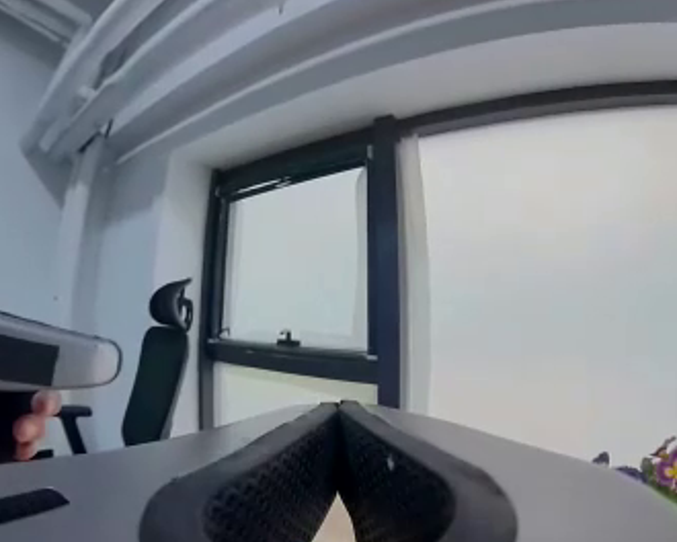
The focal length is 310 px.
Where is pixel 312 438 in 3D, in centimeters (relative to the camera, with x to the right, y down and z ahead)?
(-0.8, 5.5, 9.4)

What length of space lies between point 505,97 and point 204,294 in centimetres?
150.5

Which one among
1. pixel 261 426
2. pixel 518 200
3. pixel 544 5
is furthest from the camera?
pixel 518 200

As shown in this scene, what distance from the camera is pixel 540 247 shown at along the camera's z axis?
2.826ft

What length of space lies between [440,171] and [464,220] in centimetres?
20.2

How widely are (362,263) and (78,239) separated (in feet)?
5.019

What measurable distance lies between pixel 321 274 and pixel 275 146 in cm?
59.1

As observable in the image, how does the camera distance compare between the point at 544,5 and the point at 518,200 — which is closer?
the point at 544,5

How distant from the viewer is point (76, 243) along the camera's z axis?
54.36 inches

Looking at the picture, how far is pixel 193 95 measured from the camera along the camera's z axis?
1.196 metres

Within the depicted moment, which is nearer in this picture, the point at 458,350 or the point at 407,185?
the point at 458,350

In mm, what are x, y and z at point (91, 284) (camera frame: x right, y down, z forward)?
(-1419, 92, 1505)

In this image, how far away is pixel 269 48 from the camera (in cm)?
96.4

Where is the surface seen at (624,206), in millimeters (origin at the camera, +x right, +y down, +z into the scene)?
(884, -189, 736)

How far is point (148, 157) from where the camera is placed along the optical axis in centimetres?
138.9

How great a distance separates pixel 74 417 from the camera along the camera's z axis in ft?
3.007

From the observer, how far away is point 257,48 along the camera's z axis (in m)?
0.961

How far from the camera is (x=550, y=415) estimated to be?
2.591 feet

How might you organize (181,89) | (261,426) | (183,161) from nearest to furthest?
(261,426) < (181,89) < (183,161)

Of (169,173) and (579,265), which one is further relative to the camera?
(169,173)

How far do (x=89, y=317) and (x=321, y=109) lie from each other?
166.5 cm

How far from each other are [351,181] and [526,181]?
2.045ft

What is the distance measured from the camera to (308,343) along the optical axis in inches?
47.85
